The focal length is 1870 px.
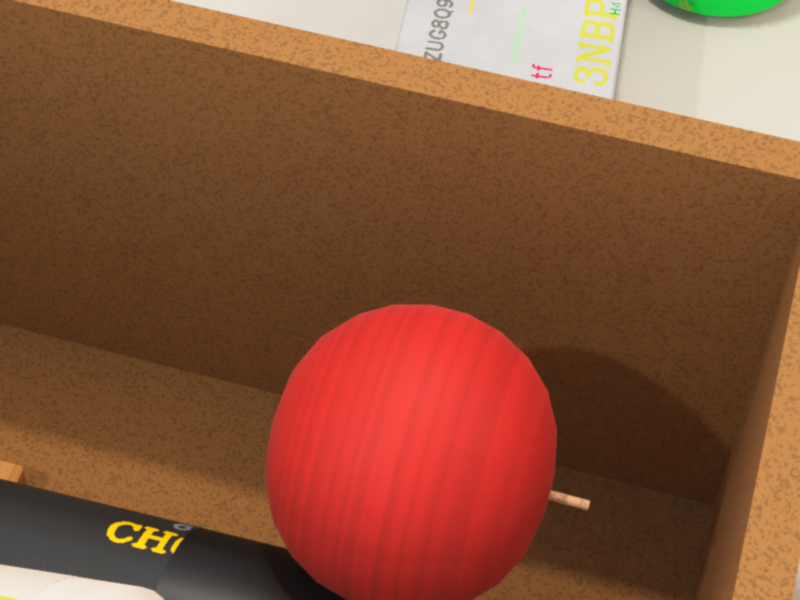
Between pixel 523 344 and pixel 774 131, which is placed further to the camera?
pixel 774 131

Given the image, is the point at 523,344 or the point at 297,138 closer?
the point at 297,138

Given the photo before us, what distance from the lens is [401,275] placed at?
559mm

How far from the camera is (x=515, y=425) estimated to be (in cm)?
44.4

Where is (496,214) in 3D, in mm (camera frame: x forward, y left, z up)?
(523, -27, 24)

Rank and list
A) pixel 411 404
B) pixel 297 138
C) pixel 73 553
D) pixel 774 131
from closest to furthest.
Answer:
pixel 411 404
pixel 73 553
pixel 297 138
pixel 774 131

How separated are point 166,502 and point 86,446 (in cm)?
3.5

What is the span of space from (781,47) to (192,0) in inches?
9.23

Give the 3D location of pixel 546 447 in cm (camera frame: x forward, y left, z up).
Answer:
(45.4, -3.6, -3.6)

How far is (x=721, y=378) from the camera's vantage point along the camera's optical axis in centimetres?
55.5

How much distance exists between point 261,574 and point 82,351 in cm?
20.0

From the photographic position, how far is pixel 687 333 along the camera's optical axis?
542mm

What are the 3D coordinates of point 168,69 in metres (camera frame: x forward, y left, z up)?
(0.513, 0.064, 0.063)

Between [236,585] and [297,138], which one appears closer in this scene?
[236,585]

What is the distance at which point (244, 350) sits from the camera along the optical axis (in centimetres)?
61.8

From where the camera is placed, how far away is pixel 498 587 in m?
0.593

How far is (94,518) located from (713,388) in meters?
0.193

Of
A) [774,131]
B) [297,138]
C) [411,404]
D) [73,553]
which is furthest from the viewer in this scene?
[774,131]

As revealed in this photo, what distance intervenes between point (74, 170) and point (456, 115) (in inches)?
5.23

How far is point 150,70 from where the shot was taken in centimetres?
51.6

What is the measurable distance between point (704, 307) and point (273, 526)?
0.164 m

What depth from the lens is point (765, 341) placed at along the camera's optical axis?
0.535 metres

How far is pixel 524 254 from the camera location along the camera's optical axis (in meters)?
0.534
